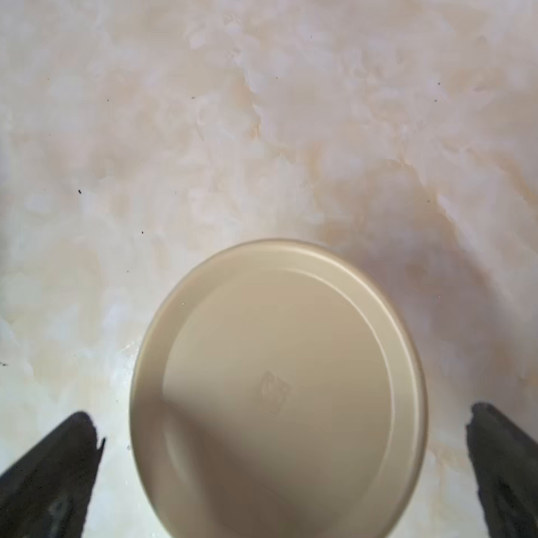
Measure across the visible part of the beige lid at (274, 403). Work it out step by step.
True size: about 7.6 cm
Endpoints: (130, 404), (424, 402)
Size in the image = sqrt((424 - 130)^2 + (404 - 402)^2) = 294 px
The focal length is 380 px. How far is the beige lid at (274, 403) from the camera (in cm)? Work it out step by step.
Distance = focal length * true size / size in the image = 380 * 7.6 / 294 = 9.8 cm
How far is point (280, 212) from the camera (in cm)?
23.2
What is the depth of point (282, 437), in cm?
9.6
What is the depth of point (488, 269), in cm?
20.8
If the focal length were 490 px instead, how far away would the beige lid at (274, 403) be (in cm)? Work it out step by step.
Distance = focal length * true size / size in the image = 490 * 7.6 / 294 = 12.7 cm
